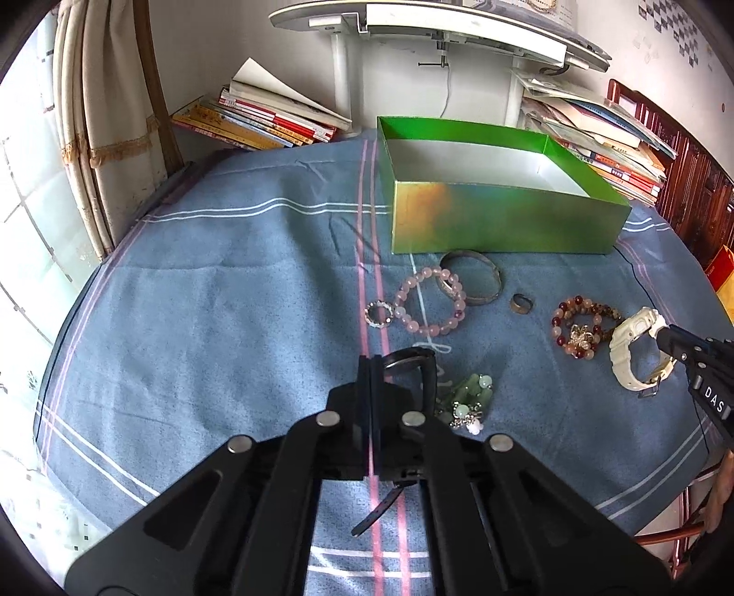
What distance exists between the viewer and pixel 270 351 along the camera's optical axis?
18.8 centimetres

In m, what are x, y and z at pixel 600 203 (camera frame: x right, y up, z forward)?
(0.230, 0.087, 0.196)

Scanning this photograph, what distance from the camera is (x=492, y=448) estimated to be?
6.2 centimetres

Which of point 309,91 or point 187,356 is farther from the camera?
point 309,91

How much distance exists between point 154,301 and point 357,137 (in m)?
0.443

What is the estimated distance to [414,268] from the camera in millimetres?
240

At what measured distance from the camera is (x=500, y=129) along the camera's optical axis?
12.92 inches

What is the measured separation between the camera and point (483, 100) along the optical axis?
478 mm

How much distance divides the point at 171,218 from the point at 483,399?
41.6 cm

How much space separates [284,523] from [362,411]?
47mm

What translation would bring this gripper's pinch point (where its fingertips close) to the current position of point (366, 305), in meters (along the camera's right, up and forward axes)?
(0.000, 0.025, 0.084)

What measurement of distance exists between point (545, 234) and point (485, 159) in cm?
19.3

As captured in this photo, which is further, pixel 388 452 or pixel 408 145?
pixel 408 145

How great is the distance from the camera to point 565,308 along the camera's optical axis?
19.8 cm

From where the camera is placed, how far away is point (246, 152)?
43.2cm

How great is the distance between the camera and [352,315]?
0.682 feet

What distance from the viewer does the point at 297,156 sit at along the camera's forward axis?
0.403 metres

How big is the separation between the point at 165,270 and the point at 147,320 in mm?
66

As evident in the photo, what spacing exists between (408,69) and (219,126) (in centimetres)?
38.5

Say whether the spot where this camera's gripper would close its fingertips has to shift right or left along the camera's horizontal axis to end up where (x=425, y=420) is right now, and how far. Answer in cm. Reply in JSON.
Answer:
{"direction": "right", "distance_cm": 1.8}

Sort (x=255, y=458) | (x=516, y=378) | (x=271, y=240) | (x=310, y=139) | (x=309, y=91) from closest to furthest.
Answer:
(x=255, y=458)
(x=516, y=378)
(x=271, y=240)
(x=310, y=139)
(x=309, y=91)

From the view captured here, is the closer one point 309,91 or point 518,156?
point 518,156

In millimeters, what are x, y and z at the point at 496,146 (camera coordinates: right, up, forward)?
(194, 218, 350)

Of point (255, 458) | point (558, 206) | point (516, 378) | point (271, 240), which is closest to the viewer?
point (255, 458)

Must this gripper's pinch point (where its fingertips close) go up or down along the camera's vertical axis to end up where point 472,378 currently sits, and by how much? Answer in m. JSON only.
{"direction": "down", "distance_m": 0.019}

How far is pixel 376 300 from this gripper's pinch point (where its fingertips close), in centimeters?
8.9

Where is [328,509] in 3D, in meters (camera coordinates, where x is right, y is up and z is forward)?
(-0.021, -0.119, 0.119)
